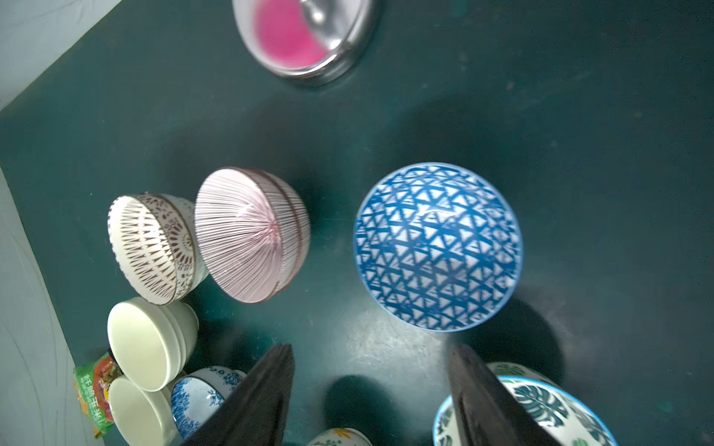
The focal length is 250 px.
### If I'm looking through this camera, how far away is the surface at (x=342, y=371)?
29.3 centimetres

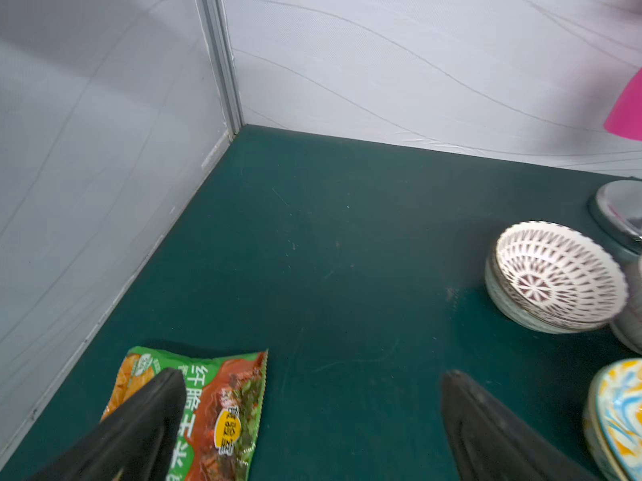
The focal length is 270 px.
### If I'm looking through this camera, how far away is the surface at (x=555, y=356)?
30.4 centimetres

